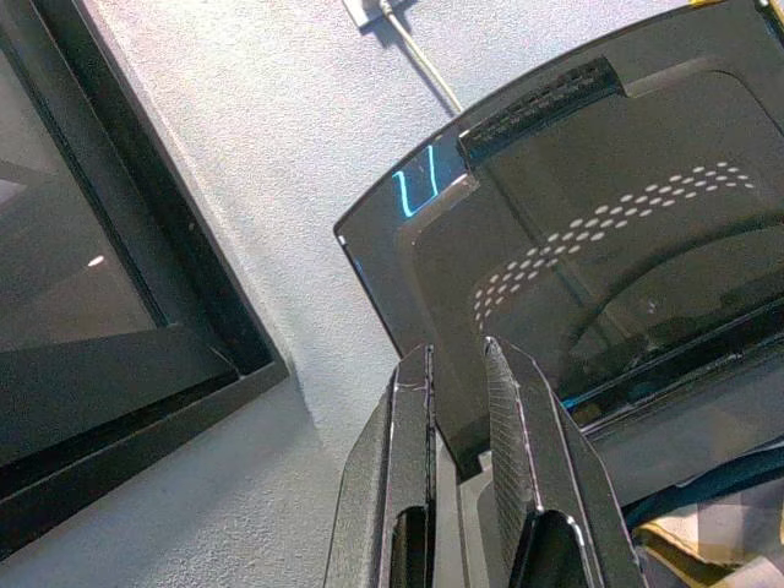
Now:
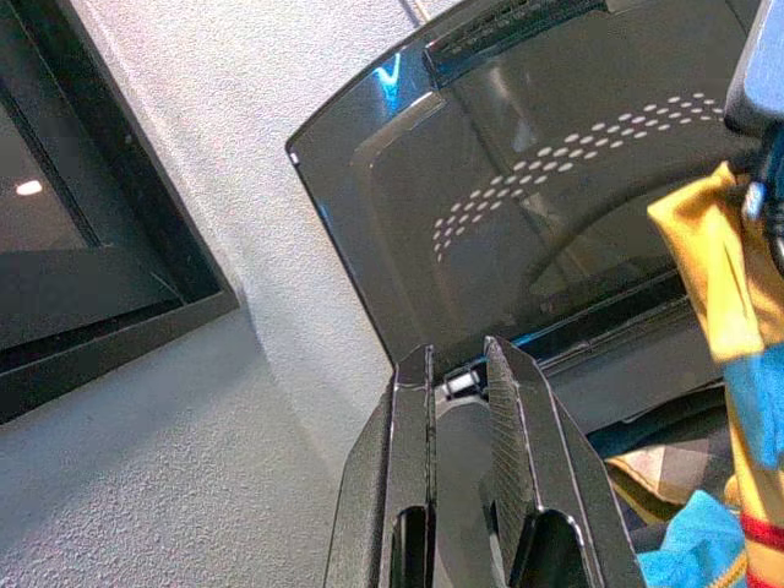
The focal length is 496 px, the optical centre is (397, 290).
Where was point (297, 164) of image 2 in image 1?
[344, 245]
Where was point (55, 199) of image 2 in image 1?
[129, 284]
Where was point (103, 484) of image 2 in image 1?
[176, 555]
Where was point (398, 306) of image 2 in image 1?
[444, 374]
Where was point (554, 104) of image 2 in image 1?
[582, 180]
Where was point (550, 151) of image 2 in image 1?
[582, 222]
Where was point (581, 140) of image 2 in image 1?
[610, 211]
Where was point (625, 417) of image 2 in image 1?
[678, 480]
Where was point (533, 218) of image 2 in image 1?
[570, 285]
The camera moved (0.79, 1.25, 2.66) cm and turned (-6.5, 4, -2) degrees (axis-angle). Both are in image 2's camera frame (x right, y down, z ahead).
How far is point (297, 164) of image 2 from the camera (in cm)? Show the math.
Match in image 1: (344, 245)
Lens distortion: small
With the camera's turn undone = (344, 245) rotated by (6.5, -4, 2) degrees = (310, 184)
Shift in y = 184 − 164 = 20 px
Pixels from centre = 184 − 290 = -106 px
Depth = (focal length × move down − pixels from centre × move ahead) ÷ shift = (496 × 1.25 − (-106) × 2.66) ÷ 20 = (620 − (-281.96)) ÷ 20 = 901.96 ÷ 20 = 45.1 cm
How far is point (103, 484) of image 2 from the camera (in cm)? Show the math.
Match in image 1: (176, 555)
Lens distortion: small
With the camera's turn undone = (176, 555) rotated by (6.5, -4, 2) degrees = (138, 486)
Shift in x = 138 − 103 = 35 px
Pixels from centre = 138 − 397 = -259 px
Depth = (focal length × move right − pixels from centre × move ahead) ÷ shift = (496 × 0.79 − (-259) × 2.66) ÷ 35 = (391.84 − (-688.94)) ÷ 35 = 1080.78 ÷ 35 = 30.9 cm
